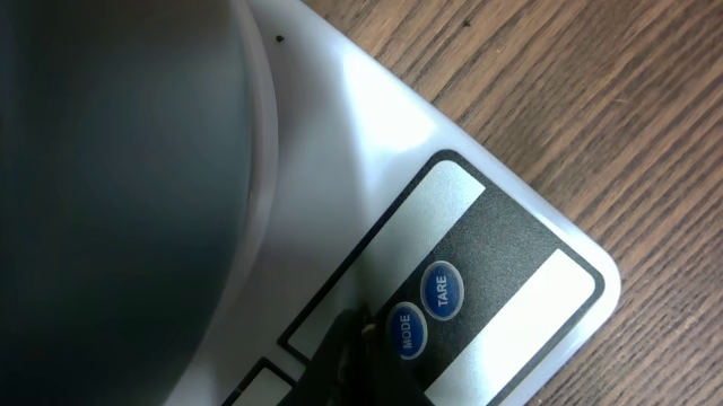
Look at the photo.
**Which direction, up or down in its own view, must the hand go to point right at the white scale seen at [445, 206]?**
Up

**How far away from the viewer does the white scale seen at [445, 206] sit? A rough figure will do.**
4 inches

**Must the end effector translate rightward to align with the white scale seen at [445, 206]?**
Yep

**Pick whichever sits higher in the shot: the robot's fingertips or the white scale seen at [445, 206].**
The white scale seen at [445, 206]

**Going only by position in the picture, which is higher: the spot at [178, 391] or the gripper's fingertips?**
The gripper's fingertips

